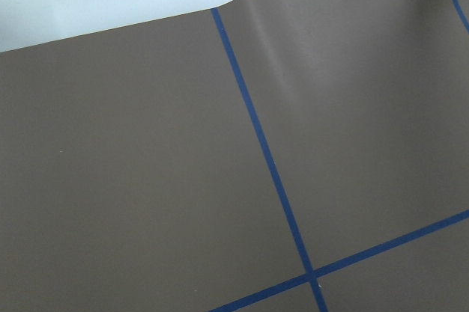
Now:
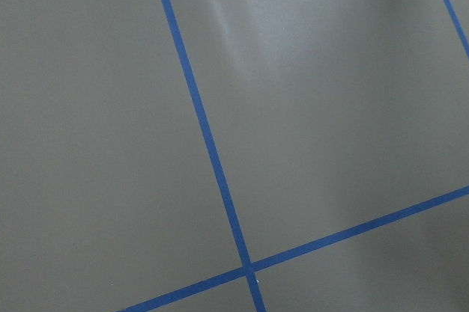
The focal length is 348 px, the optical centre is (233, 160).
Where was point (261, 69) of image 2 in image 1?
[311, 100]
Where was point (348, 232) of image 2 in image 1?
[397, 241]
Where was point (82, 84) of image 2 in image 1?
[163, 118]
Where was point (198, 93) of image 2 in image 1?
[258, 123]
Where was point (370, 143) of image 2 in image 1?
[411, 161]
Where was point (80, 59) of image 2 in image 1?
[161, 98]
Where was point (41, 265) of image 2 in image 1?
[136, 272]
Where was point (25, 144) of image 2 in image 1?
[119, 170]
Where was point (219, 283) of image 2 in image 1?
[287, 288]
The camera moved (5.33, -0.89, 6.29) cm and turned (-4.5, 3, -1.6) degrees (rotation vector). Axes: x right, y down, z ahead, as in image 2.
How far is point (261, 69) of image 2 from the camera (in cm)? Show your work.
Same point in image 1: (311, 100)
Lens distortion: small
Without the rotation = (311, 100) rotated by (4.5, -3, 1.6) degrees = (295, 74)
Disparity in x = 295 - 261 = 34 px
Pixels from centre = 295 - 233 = 62 px
Depth = (focal length · move right - pixels from centre · move ahead) / disparity = (348 · 5.33 - 62 · 6.29) / 34 = (1854.84 - 389.98) / 34 = 1464.86 / 34 = 43.1 cm
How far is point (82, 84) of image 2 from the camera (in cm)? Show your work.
Same point in image 1: (163, 118)
Lens distortion: small
Without the rotation = (163, 118) rotated by (4.5, -3, 1.6) degrees = (144, 87)
Disparity in x = 144 - 82 = 62 px
Pixels from centre = 144 - 233 = -89 px
Depth = (focal length · move right - pixels from centre · move ahead) / disparity = (348 · 5.33 - (-89) · 6.29) / 62 = (1854.84 - (-559.81)) / 62 = 2414.65 / 62 = 38.9 cm
